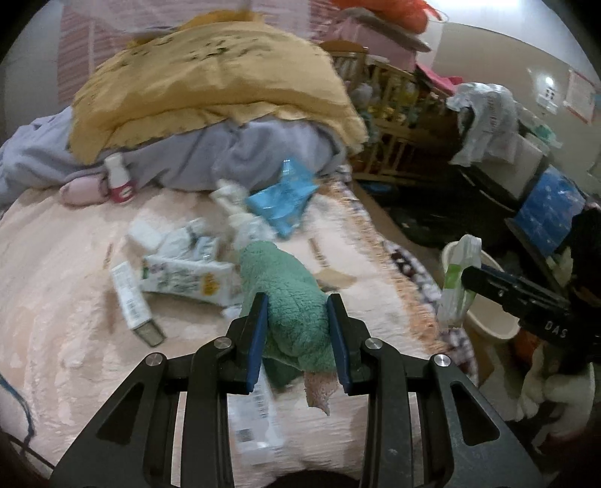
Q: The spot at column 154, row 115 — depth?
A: 34.0 cm from the camera.
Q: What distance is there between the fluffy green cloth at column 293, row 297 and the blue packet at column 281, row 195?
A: Best guess: 26.6 cm.
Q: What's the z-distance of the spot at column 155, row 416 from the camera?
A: Close to 4.1 cm.
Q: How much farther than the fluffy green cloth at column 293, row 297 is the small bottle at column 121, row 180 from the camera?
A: 23.9 cm, approximately.
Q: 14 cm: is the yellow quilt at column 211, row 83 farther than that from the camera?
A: Yes.
